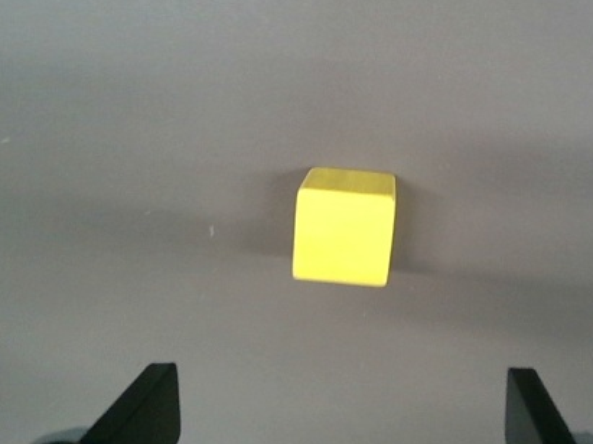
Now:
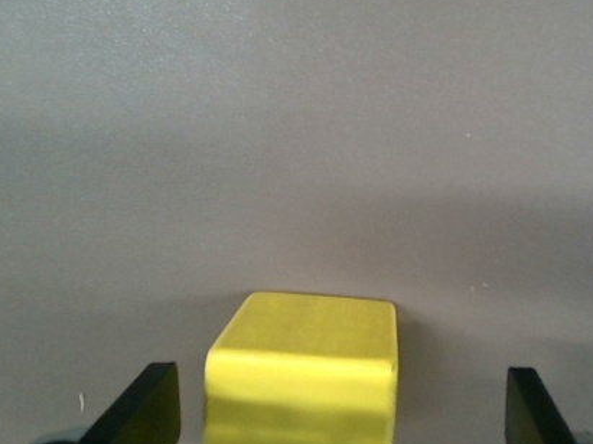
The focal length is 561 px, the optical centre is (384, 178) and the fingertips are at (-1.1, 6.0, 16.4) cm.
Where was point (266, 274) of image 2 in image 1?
[319, 157]
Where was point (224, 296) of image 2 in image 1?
[294, 169]
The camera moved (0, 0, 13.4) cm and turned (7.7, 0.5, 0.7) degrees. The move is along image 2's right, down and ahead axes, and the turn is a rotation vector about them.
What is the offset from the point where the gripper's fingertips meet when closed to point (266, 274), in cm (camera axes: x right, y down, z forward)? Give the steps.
Same point in image 1: (319, 157)
Lens distortion: small
With the camera's turn undone = (319, 157) rotated by (-7.7, -0.5, -0.7) degrees = (314, 233)
Shift in x = 314 − 266 = 48 px
Pixels from centre = 314 − 384 = -70 px
Depth = (focal length × move right − pixels from centre × move ahead) ÷ shift = (561 × 0 − (-70) × 13.4) ÷ 48 = (0 − (-938)) ÷ 48 = 938 ÷ 48 = 19.5 cm
Right of the camera = (x − centre x) × depth ÷ focal length = (266 − 384) × 19.5 ÷ 561 = -4.1 cm
Down from the camera = (y − centre y) × depth ÷ focal length = (274 − 178) × 19.5 ÷ 561 = 3.3 cm
Offset = (right, down, depth) − fingertips = (-4.1, 3.3, 19.5) − (-1.1, 6.0, 16.4) = (-3.0, -2.7, 3.1) cm
Is that point where the fingertips would close? no
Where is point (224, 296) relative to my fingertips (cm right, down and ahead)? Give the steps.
Same point in image 1: (294, 169)
Lens distortion: small
With the camera's turn undone = (294, 169) rotated by (-7.7, -0.5, -0.7) degrees = (289, 246)
Shift in x = 289 − 224 = 65 px
Pixels from centre = 289 − 384 = -95 px
Depth = (focal length × move right − pixels from centre × move ahead) ÷ shift = (561 × 0 − (-95) × 13.4) ÷ 65 = (0 − (-1273)) ÷ 65 = 1273 ÷ 65 = 19.6 cm
Right of the camera = (x − centre x) × depth ÷ focal length = (224 − 384) × 19.6 ÷ 561 = -5.6 cm
Down from the camera = (y − centre y) × depth ÷ focal length = (296 − 178) × 19.6 ÷ 561 = 4.1 cm
Offset = (right, down, depth) − fingertips = (-5.6, 4.1, 19.6) − (-1.1, 6.0, 16.4) = (-4.5, -1.9, 3.2) cm
Is that point where the fingertips would close? no
